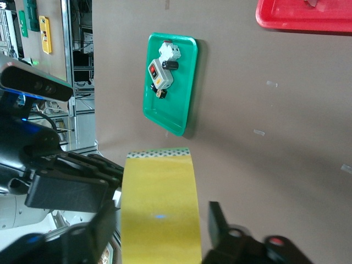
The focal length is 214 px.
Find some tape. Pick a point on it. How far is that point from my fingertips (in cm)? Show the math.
Where the fingertips would meet: pixel (163, 210), depth ≈ 16.4 cm
Tape: pixel (159, 187), depth ≈ 14.7 cm
Ahead = object depth − fingertip depth = 14.7 − 16.4 = -1.7 cm
Right of the fingertips ≈ -0.1 cm
Down from the fingertips ≈ -2.2 cm
Total distance = √(ahead² + right² + down²) = √((-1.7)² + (-0.1)² + (-2.2)²) = 2.8 cm
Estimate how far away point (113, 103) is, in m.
1.22
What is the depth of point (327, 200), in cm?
46.3
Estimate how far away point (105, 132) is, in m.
1.38
